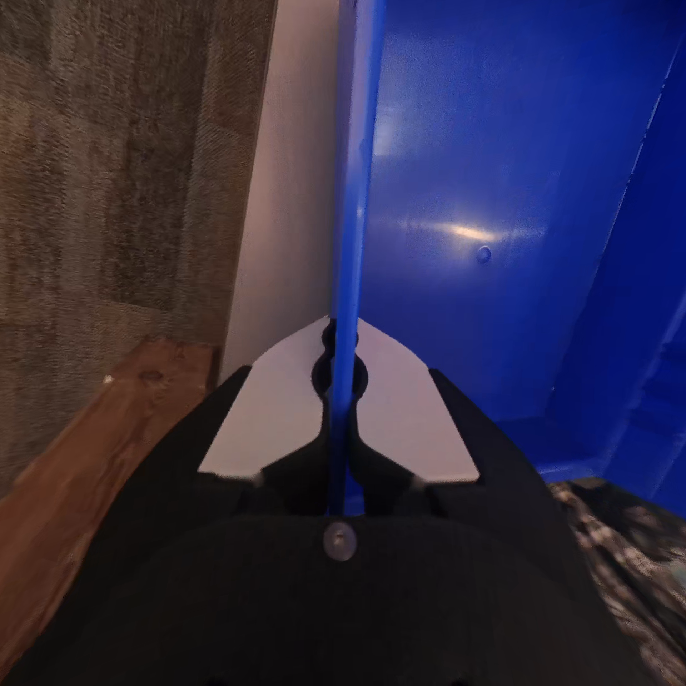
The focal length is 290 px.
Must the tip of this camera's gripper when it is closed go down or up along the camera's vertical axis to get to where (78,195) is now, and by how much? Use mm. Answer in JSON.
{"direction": "up", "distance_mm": 345}

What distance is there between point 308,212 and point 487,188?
105 millimetres

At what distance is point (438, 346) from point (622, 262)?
127 mm

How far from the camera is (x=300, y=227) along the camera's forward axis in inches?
7.20

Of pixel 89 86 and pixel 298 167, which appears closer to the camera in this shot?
pixel 298 167

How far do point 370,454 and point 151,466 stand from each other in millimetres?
49

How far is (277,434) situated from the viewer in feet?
0.236

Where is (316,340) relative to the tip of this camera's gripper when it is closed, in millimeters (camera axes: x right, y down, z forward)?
(-9, 9, -35)

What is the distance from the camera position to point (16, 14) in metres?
0.582

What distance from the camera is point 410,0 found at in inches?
4.92

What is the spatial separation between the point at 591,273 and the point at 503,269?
6.8 centimetres

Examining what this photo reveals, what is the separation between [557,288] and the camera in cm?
19.6

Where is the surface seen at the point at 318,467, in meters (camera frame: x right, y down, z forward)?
(-0.006, 0.031, 0.072)

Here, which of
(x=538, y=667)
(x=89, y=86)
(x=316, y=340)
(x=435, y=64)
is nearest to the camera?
(x=538, y=667)

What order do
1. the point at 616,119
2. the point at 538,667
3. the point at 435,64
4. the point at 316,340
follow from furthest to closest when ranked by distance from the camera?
the point at 616,119
the point at 435,64
the point at 316,340
the point at 538,667

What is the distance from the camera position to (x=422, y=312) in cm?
18.2

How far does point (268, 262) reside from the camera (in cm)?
18.3

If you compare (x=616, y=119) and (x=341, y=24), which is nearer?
(x=341, y=24)

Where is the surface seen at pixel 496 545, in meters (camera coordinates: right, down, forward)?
(0.026, 0.035, 0.049)

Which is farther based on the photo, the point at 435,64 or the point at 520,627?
the point at 435,64

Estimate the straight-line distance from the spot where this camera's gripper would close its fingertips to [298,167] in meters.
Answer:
0.102

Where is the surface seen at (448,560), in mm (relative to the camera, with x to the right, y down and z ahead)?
(17, 36, 47)

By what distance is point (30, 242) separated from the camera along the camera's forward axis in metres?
0.691

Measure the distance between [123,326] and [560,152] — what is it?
0.977 metres

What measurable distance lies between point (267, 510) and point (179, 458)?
25 mm

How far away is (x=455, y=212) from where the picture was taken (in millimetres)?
164

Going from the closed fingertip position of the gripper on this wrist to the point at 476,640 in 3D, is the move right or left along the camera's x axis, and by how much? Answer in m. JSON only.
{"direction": "right", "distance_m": 0.019}
